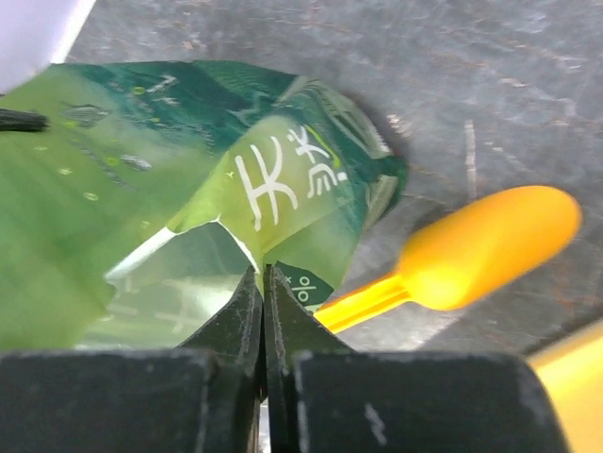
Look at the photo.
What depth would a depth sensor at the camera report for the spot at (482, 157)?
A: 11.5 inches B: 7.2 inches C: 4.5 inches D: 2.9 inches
A: 11.5 inches
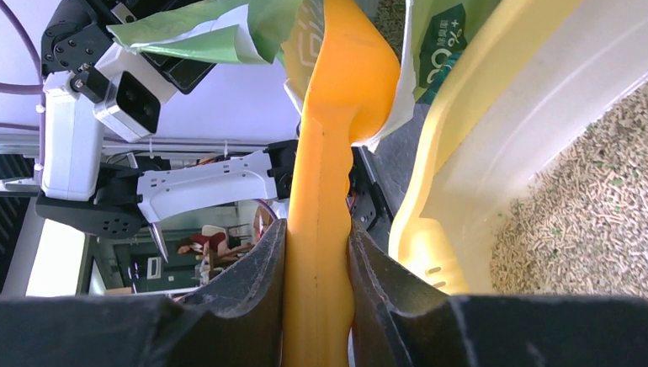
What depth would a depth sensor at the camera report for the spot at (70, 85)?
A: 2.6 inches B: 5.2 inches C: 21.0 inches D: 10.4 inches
D: 10.4 inches
